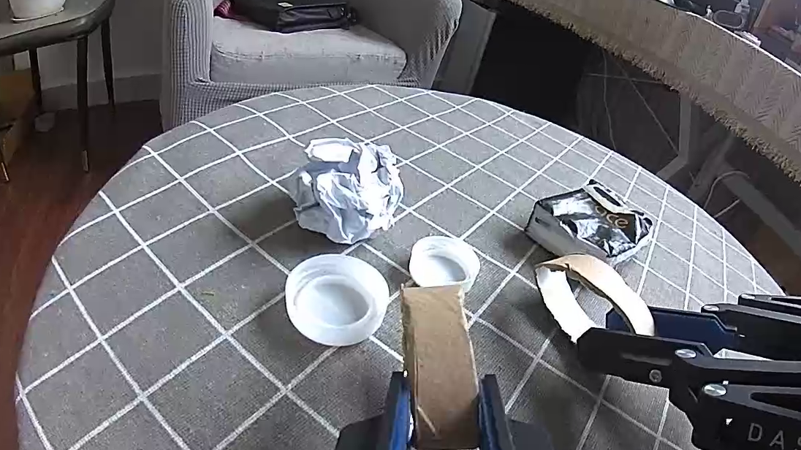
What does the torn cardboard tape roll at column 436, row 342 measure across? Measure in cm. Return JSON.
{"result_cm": 1.8}
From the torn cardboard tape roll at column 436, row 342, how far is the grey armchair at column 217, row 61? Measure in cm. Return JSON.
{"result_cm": 93.2}
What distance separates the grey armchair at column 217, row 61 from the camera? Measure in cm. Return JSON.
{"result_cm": 77.9}
